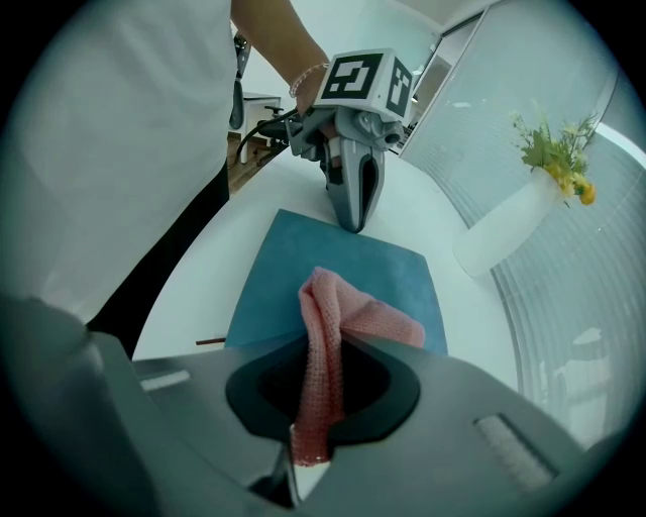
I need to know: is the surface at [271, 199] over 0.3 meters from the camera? no
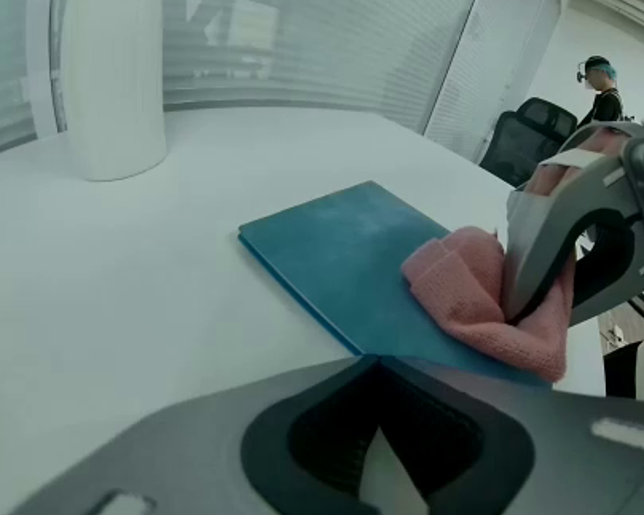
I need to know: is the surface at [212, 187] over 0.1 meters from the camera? yes
